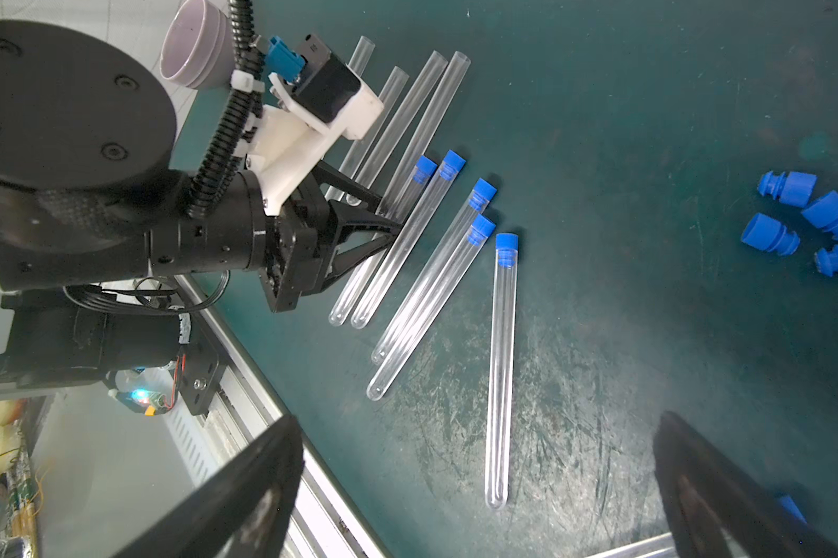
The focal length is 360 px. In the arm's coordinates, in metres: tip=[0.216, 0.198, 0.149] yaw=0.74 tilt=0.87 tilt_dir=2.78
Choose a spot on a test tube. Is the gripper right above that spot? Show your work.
Test tube: pixel (505, 278)
Where the gripper would land: (583, 388)
Error right in the image ≈ -0.048 m
Error up in the image ≈ 0.065 m
Image right, in the arm's axes = (cos(yaw), sin(yaw)) = (cos(0.74), sin(0.74)) = (0.738, 0.674)
Image up, in the arm's axes = (-sin(yaw), cos(yaw)) = (-0.674, 0.738)
Move = error right × image right + error up × image up = -0.048 × (0.738, 0.674) + 0.065 × (-0.674, 0.738) = (-0.079, 0.016) m
New position = tip + move = (0.216, 0.198) + (-0.079, 0.016) = (0.137, 0.214) m
Length of the move = √((-0.079)² + 0.016²) = 0.081 m
Lined up (within 0.02 m)? 0.081 ≥ 0.02, so no
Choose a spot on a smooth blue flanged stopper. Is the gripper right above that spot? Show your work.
Smooth blue flanged stopper: pixel (505, 238)
Where the gripper would land: (583, 388)
Error right in the image ≈ -0.042 m
Error up in the image ≈ 0.089 m
Image right, in the arm's axes = (cos(yaw), sin(yaw)) = (cos(0.74), sin(0.74)) = (0.738, 0.674)
Image up, in the arm's axes = (-sin(yaw), cos(yaw)) = (-0.674, 0.738)
Move = error right × image right + error up × image up = -0.042 × (0.738, 0.674) + 0.089 × (-0.674, 0.738) = (-0.091, 0.037) m
New position = tip + move = (0.216, 0.198) + (-0.091, 0.037) = (0.125, 0.235) m
Length of the move = √((-0.091)² + 0.037²) = 0.098 m
Lined up (within 0.02 m)? 0.098 ≥ 0.02, so no
